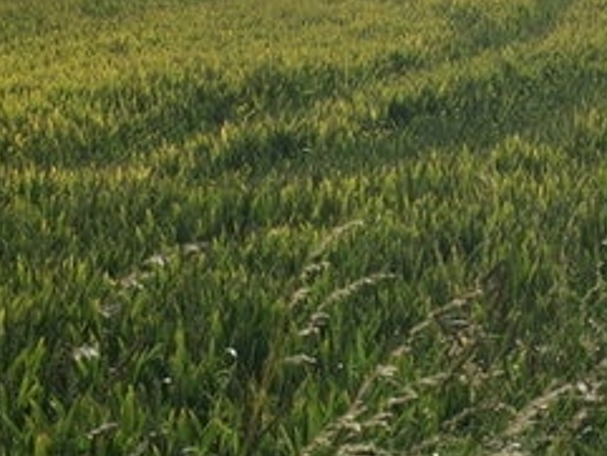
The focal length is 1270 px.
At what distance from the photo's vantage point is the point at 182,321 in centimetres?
425

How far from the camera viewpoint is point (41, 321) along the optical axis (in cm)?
431

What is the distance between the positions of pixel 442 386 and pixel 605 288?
92 centimetres

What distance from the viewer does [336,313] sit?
425 centimetres

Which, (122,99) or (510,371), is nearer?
(510,371)

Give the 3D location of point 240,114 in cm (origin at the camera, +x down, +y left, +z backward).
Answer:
(-81, 44, -905)

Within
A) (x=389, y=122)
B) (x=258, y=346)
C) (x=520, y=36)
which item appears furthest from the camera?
(x=520, y=36)

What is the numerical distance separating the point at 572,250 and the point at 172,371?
6.12 ft

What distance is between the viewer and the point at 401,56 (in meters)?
11.4

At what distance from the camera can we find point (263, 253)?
5082mm

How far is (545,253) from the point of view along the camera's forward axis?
16.0 ft

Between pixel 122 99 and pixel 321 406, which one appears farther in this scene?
pixel 122 99

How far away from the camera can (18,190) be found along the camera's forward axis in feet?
21.3

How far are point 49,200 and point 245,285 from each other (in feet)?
6.15

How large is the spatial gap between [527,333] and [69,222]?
2.46m

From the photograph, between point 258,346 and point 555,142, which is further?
point 555,142

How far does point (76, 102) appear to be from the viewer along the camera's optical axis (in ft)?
29.9

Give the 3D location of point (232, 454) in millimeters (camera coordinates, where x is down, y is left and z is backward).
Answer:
(572, 175, -3329)

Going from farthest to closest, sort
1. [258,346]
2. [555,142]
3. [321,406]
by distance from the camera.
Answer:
[555,142] → [258,346] → [321,406]

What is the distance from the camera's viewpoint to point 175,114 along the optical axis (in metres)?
8.93

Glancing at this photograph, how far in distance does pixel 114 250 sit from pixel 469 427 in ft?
6.98

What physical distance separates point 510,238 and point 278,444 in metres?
2.08

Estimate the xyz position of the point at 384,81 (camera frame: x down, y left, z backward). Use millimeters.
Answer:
(-1179, -650, -10208)
